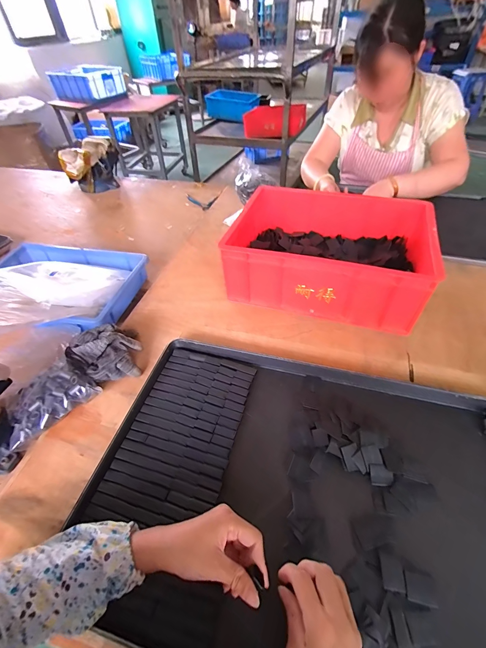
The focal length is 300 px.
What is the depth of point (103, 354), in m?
0.527
